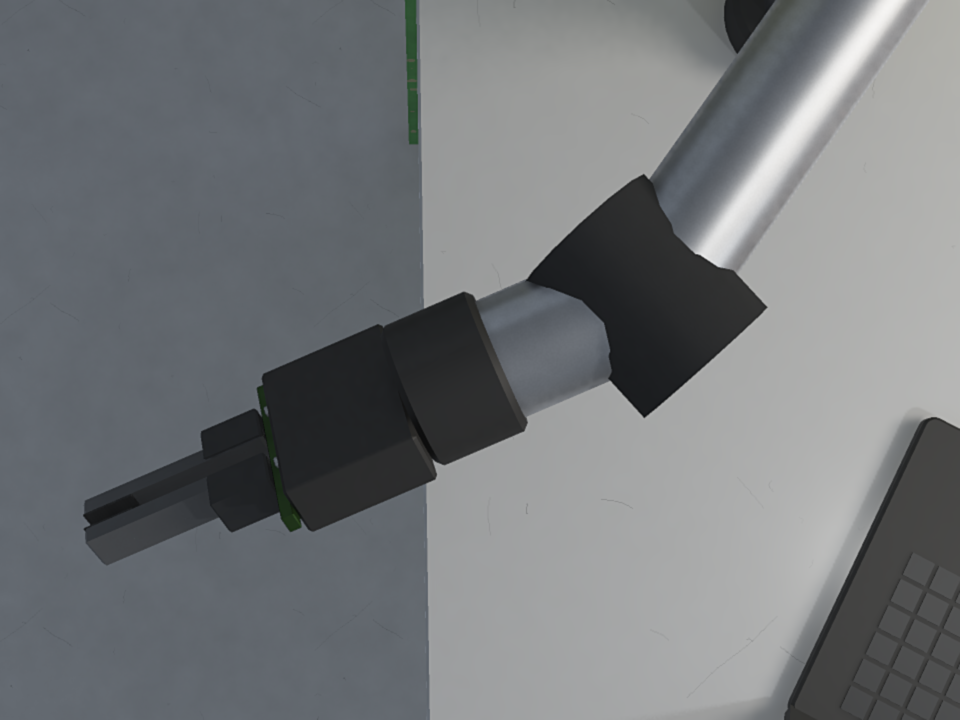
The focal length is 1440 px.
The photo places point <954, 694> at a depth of 92.1 cm.
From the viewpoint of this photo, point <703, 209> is 61.8 cm away.
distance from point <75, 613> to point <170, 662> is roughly 12.4 cm
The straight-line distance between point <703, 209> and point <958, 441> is 41.2 cm.
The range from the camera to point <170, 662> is 166.0 cm.
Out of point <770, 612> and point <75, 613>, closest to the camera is point <770, 612>.
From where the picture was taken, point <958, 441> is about 94.7 cm away.
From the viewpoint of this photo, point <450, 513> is 93.9 cm away.
